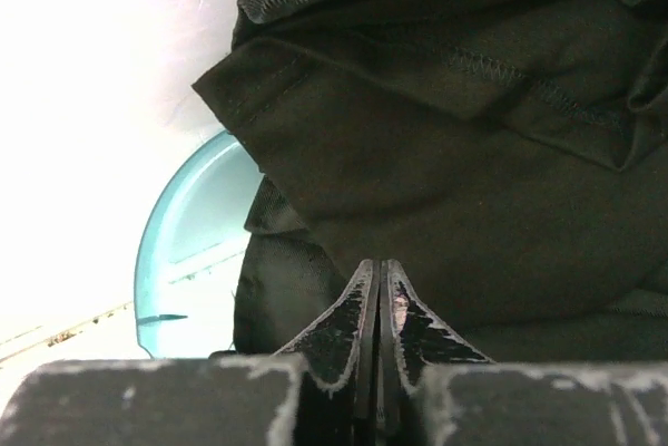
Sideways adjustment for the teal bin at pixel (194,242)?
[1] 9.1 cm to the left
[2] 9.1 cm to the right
[1]
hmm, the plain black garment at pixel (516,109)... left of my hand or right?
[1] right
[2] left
[1]
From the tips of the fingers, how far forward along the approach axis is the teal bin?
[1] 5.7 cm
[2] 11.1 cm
[1]
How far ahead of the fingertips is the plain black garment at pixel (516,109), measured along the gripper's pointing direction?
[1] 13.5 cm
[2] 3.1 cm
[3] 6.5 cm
[3]
